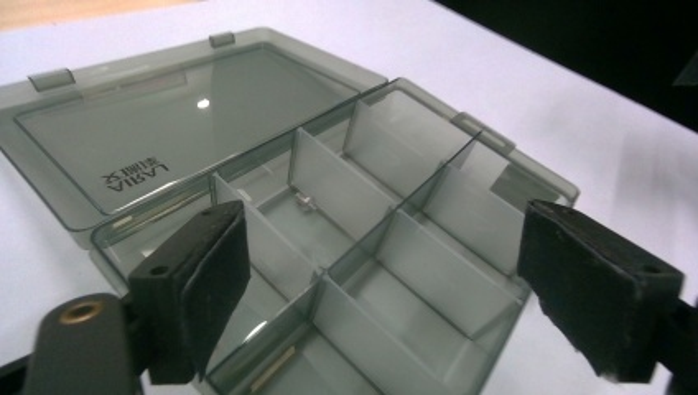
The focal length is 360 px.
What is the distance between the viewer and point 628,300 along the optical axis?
0.063 meters

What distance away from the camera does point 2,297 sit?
137 mm

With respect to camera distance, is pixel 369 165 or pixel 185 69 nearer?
pixel 369 165

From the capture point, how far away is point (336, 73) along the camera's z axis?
266 mm

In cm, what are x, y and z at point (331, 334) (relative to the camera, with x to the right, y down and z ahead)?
(-0.7, 5.7, 14.8)

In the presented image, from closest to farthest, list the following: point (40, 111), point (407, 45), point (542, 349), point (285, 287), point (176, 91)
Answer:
1. point (285, 287)
2. point (542, 349)
3. point (40, 111)
4. point (176, 91)
5. point (407, 45)

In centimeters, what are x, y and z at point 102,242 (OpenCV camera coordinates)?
(-8.4, 1.5, 12.1)

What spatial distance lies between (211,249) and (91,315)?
0.021 m

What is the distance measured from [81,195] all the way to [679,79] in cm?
36.7

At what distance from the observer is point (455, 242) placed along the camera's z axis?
207 mm

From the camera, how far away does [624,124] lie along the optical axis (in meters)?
0.355

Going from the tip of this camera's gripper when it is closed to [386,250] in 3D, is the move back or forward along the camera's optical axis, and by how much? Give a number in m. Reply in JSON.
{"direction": "forward", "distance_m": 0.063}

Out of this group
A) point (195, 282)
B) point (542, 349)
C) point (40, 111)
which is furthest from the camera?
point (40, 111)

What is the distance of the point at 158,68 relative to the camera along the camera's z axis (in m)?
0.246

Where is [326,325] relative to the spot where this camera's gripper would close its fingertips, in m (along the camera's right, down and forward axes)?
(-0.019, 0.045, 0.033)

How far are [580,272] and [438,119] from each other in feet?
0.541

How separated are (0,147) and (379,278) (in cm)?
20.0

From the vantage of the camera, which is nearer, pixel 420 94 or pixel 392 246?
pixel 392 246

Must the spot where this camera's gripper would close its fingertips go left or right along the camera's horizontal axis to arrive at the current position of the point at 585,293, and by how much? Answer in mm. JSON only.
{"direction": "right", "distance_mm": 39}

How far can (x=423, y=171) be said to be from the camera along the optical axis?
200 mm

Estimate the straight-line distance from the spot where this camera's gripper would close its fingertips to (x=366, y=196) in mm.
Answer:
54

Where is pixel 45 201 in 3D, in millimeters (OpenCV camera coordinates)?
(-132, 2, 154)

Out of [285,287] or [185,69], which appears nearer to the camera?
[285,287]

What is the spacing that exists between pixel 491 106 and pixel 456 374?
243mm

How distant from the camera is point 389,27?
38.6cm

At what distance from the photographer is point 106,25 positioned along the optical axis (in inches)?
10.76

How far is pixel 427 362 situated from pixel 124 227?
0.442 ft
